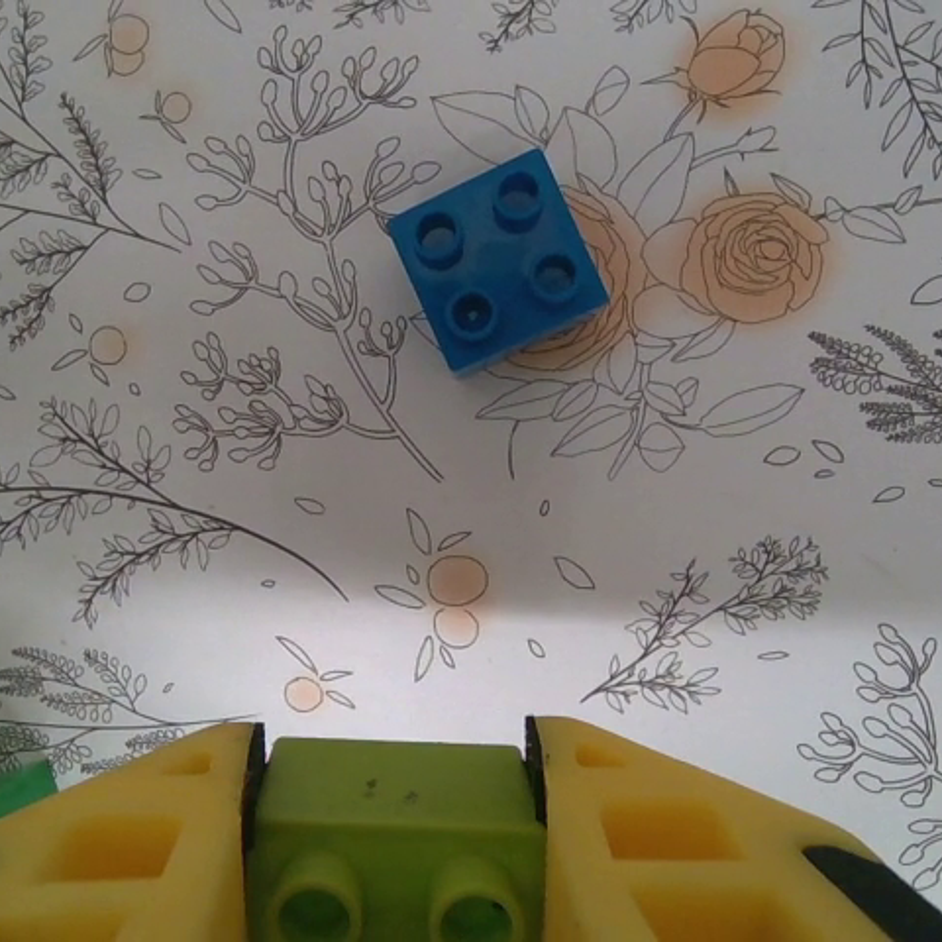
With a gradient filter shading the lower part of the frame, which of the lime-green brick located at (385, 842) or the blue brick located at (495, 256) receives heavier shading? The lime-green brick
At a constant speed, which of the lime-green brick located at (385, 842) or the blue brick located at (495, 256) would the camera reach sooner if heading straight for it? The lime-green brick
